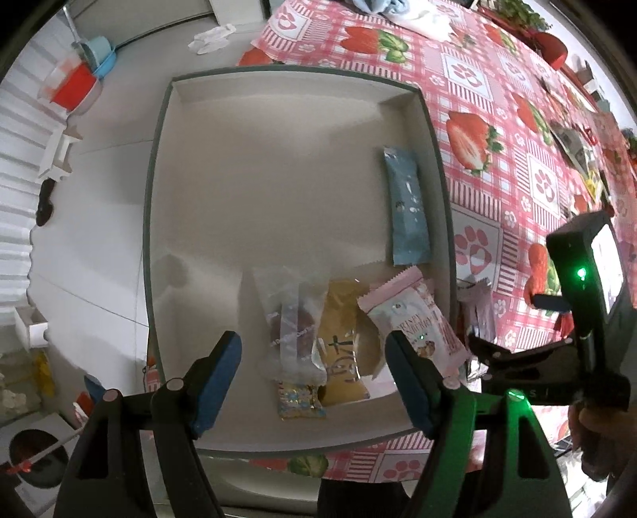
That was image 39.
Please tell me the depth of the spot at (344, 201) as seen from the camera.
Approximately 16.9 cm

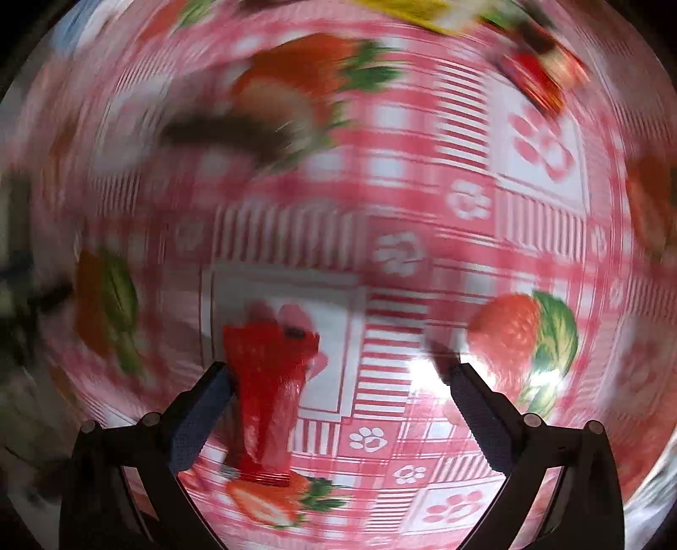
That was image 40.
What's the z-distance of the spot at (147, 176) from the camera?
Approximately 8.6 cm

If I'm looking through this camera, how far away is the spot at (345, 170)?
Approximately 8.6 cm

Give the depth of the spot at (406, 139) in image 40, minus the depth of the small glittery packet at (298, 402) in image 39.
-6.9 cm

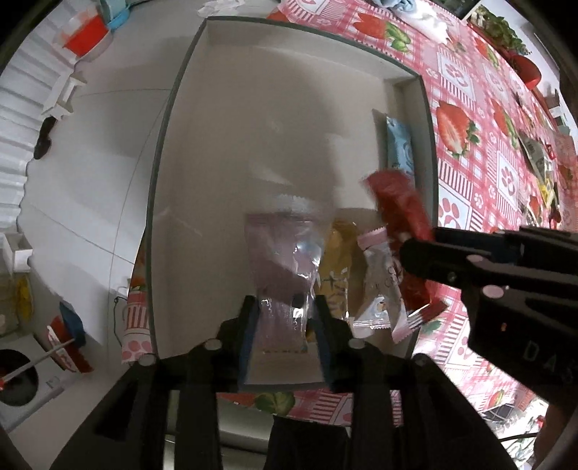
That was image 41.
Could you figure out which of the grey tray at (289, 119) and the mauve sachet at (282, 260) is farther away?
The grey tray

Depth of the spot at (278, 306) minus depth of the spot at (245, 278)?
Approximately -4.2 cm

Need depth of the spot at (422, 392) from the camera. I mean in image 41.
Approximately 4.6 cm

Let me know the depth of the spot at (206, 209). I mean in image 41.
Approximately 14.2 cm

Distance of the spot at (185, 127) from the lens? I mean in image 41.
Approximately 13.1 cm

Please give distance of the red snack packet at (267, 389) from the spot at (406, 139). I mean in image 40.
Approximately 10.6 cm

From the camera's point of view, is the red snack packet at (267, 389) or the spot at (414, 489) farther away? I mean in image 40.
The spot at (414, 489)

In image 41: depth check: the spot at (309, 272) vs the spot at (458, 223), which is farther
The spot at (458, 223)

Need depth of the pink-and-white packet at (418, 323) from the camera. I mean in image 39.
Approximately 13.8 cm

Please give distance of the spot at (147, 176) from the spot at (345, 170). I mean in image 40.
Approximately 8.9 cm

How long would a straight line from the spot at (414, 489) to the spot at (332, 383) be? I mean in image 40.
Approximately 9.2 cm

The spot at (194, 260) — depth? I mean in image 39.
Approximately 15.3 cm

